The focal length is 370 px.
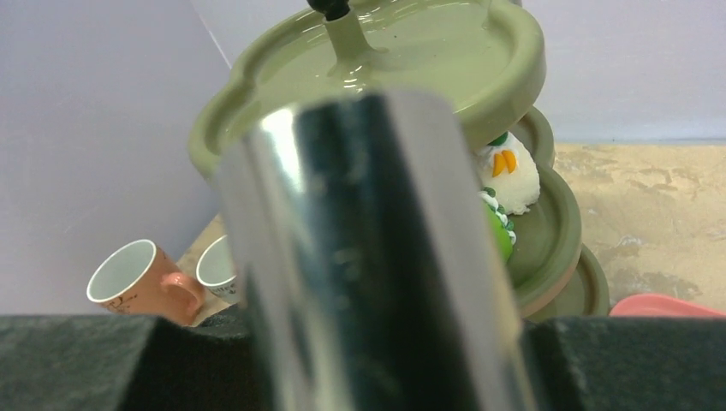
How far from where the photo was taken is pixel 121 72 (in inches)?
20.01

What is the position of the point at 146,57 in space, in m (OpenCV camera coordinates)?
(-0.324, -0.224, 0.534)

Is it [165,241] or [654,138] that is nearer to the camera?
[654,138]

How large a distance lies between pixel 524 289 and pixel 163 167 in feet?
1.83

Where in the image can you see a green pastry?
(498, 232)

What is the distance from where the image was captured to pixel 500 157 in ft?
0.69

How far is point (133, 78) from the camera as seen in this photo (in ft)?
1.72

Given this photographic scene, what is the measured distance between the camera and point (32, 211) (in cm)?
44.3

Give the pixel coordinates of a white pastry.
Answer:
(510, 171)

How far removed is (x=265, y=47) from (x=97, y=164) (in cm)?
37.9

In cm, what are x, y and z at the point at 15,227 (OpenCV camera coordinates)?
(-41.6, 1.8, 43.1)

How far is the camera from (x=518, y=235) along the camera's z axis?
22.3cm

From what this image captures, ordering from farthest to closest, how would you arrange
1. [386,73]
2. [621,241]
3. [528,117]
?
[621,241] → [528,117] → [386,73]

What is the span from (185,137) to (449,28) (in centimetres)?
51.9

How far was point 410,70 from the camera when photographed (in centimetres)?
18.8

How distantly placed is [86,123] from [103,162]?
52 millimetres

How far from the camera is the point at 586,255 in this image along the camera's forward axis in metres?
0.33

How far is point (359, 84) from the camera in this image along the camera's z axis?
0.20 metres

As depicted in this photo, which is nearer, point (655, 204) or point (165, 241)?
point (655, 204)
